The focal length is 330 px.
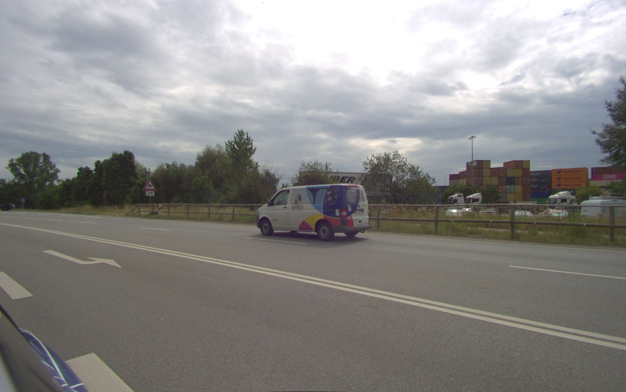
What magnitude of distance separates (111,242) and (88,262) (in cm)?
469

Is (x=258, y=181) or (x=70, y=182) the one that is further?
(x=70, y=182)

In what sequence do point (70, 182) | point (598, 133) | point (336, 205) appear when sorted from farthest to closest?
point (70, 182) > point (598, 133) > point (336, 205)

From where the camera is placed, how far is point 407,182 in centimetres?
2554

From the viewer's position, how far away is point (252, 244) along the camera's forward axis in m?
10.8

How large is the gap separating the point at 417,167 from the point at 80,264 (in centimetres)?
2220

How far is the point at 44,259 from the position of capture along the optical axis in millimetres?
8517

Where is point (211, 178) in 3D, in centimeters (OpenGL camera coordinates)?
(-1529, 255, -5163)

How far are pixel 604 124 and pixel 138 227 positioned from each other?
3542 cm

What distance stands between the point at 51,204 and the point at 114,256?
79529 mm

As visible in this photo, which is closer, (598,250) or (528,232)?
(598,250)

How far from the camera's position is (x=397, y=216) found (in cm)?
1077

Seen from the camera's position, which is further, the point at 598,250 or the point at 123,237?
the point at 123,237

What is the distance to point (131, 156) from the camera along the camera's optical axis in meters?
46.7

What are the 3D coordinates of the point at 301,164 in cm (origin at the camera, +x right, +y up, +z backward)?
(-61, 250, -2754)

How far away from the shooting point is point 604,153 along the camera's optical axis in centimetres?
2722

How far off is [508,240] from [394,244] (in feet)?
12.6

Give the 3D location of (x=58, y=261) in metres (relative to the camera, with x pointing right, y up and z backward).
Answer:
(-6.34, -1.64, -8.25)

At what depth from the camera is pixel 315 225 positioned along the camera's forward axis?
11.5m

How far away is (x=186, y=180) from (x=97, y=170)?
14723 millimetres

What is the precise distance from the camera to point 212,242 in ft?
38.5

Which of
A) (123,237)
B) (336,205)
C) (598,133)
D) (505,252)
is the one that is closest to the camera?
(505,252)

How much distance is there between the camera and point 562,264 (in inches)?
268
